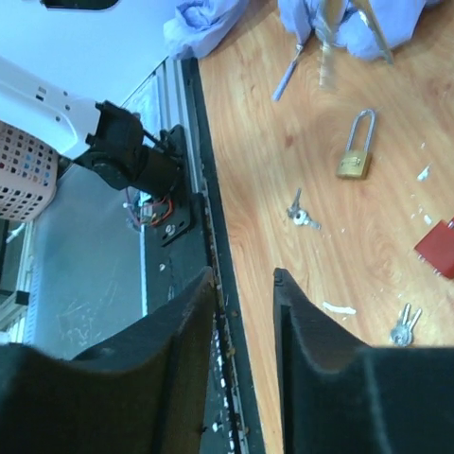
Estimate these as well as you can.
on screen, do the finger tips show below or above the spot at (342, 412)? Above
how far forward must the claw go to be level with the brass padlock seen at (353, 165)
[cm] ~21.0 cm
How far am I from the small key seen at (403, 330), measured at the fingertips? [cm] ~21.1 cm
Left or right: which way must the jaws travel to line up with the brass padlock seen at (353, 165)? Right
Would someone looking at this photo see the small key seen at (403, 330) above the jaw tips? No
